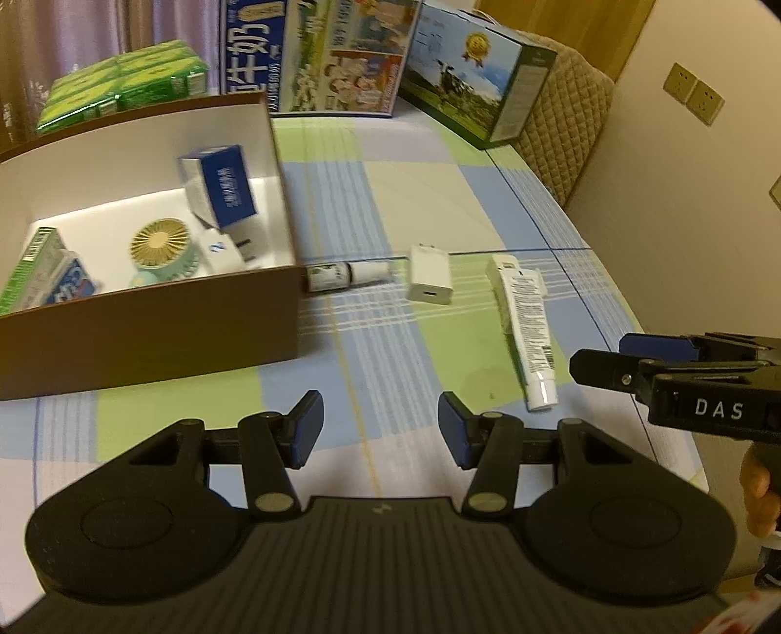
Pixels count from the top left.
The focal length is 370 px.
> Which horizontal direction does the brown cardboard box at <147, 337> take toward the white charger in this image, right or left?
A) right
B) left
A
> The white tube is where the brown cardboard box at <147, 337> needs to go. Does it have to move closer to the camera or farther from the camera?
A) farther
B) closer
A
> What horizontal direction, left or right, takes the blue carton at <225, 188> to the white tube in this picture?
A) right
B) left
A
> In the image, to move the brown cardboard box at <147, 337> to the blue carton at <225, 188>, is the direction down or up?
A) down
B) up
B
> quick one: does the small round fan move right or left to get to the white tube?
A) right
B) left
A
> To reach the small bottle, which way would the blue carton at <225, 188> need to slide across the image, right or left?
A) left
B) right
B
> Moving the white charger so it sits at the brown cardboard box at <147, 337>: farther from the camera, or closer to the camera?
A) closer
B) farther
A
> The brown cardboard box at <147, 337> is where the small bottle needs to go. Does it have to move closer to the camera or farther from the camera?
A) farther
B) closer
B
